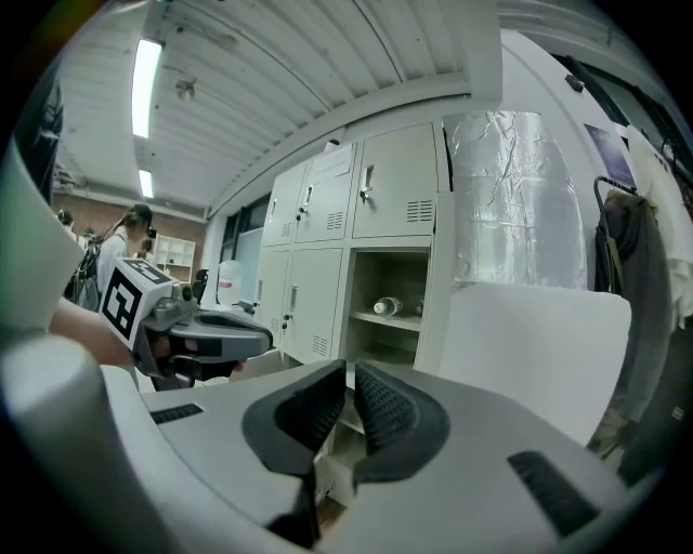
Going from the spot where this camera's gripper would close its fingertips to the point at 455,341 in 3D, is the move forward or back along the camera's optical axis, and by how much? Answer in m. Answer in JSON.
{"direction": "forward", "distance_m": 0.200}

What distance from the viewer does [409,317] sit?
0.56 m

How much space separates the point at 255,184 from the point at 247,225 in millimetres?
1056

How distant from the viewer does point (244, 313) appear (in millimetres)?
1743

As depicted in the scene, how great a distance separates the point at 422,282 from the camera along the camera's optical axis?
0.75m

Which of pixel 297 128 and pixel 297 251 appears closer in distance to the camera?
pixel 297 251

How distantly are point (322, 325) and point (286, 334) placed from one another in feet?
0.74

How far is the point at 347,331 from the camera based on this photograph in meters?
0.58

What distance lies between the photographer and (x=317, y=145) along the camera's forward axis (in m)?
1.44

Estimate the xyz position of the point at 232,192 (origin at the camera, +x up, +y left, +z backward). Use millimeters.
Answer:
(1711, 2315, -2639)

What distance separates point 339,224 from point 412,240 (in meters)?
0.27

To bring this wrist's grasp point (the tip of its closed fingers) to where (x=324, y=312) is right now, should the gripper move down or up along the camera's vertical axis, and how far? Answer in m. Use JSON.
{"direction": "down", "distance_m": 0.068}

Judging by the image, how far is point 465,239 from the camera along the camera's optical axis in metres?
0.41

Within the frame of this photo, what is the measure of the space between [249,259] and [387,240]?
9.368ft

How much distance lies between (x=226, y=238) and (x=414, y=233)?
14.939 ft

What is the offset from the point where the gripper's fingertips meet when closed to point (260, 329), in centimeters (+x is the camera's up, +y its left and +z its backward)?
(-0.7, 9.6, -6.7)

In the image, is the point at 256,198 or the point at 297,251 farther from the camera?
the point at 256,198

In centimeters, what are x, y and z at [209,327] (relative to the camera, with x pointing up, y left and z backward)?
(-5.1, 14.4, -13.6)

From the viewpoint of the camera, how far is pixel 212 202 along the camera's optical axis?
3360mm

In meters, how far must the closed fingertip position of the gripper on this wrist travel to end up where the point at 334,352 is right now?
0.47

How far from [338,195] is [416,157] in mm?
306

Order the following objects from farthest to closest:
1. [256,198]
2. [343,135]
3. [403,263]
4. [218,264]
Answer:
[218,264] → [256,198] → [343,135] → [403,263]

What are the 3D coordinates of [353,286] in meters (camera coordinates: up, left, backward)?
(-0.029, -0.016, -0.568)

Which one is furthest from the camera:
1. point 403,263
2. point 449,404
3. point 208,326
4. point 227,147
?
point 227,147

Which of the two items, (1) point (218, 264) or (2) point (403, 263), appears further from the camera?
(1) point (218, 264)

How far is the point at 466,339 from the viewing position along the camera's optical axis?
0.29 m

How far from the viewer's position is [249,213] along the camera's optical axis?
3004mm
